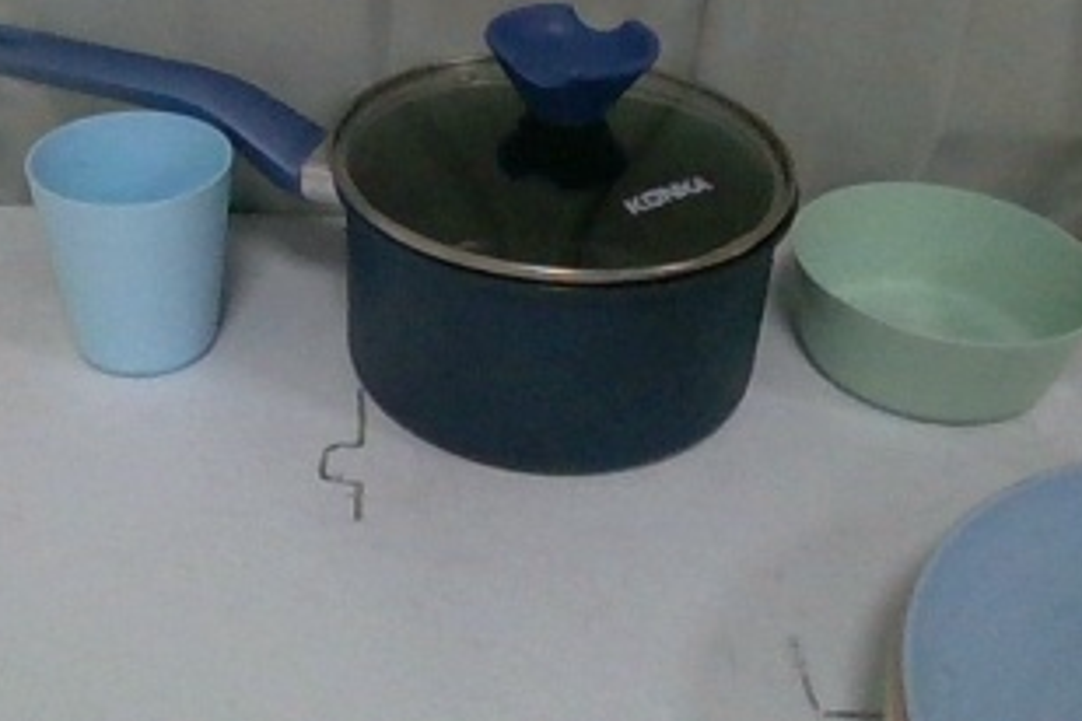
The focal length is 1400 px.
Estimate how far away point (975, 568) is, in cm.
42.1
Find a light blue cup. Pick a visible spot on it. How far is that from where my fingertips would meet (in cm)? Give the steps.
Where the fingertips would meet: at (503, 528), depth ~ 10.2 cm
Light blue cup: at (138, 246), depth ~ 50.9 cm
Ahead = object depth - fingertip depth = 50.9 - 10.2 = 40.7 cm
Right of the fingertips ~ -9.7 cm
Down from the fingertips ~ -1.7 cm
Straight-line distance = sqrt(ahead**2 + right**2 + down**2) = sqrt(40.7**2 + (-9.7)**2 + (-1.7)**2) = 41.9 cm
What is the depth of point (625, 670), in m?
0.426
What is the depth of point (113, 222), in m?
0.500
